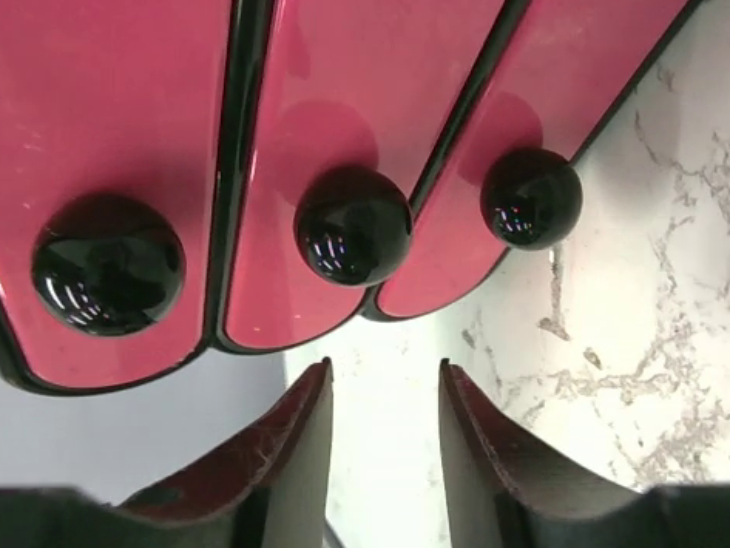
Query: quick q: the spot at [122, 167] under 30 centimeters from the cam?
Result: Yes.
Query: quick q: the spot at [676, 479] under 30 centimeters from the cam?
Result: Yes.
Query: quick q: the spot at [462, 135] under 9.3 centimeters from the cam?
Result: No.
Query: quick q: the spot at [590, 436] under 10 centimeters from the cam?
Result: No.
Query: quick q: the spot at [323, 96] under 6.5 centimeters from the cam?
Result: No.
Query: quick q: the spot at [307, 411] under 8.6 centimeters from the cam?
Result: No.
